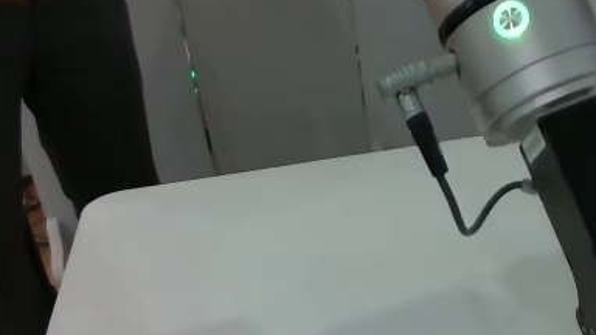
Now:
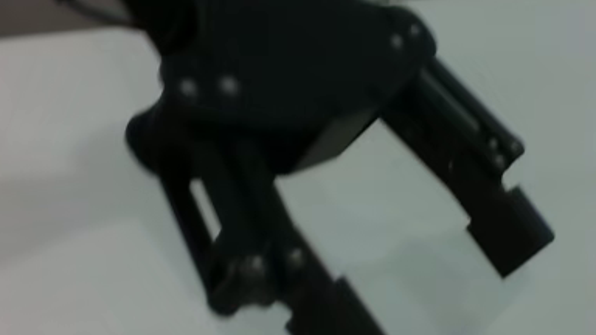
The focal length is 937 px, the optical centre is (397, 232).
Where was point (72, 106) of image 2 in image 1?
[357, 205]
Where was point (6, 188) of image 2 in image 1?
[314, 264]
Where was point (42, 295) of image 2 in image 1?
out of view
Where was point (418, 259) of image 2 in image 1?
out of view
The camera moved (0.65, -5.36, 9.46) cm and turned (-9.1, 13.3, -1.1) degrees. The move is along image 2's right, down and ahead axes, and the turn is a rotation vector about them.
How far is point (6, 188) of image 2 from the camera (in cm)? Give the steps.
In image 1: (314, 264)
Lens distortion: small
With the camera's turn undone = (314, 264) rotated by (9.1, -13.3, 1.1) degrees = (85, 108)
Shift in y = 108 - 188 = -80 px
Pixels from centre = 108 - 232 = -124 px
Depth = (focal length × move down - pixels from centre × move ahead) / shift = (937 × (-5.36) - (-124) × 9.46) / (-80) = (-5022.32 - (-1173.04)) / (-80) = -3849.28 / (-80) = 48.1 cm
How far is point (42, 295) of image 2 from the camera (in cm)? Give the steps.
In image 1: out of view, so can't triangulate
Depth ≈ 42.4 cm
